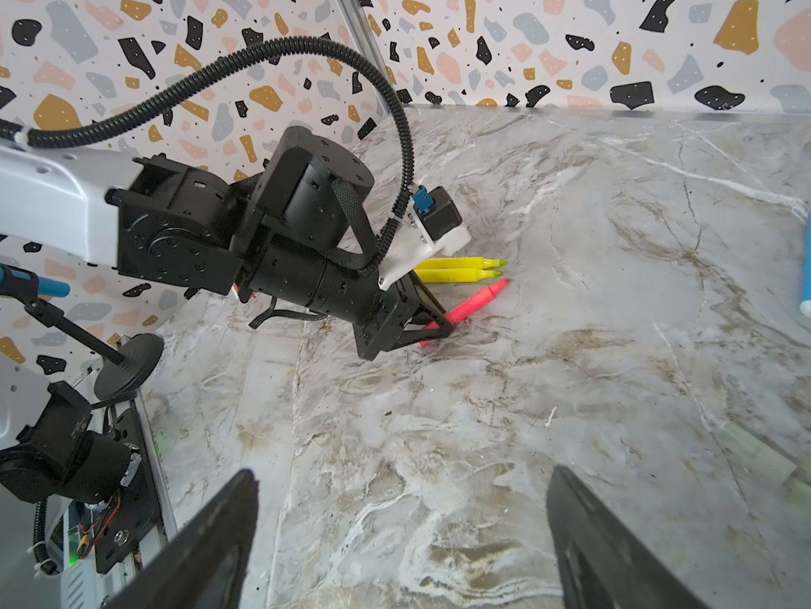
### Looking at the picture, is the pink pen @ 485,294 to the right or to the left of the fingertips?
right

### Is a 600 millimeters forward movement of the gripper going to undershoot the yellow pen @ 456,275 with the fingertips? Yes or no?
no

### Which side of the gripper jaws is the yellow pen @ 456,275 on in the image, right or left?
right

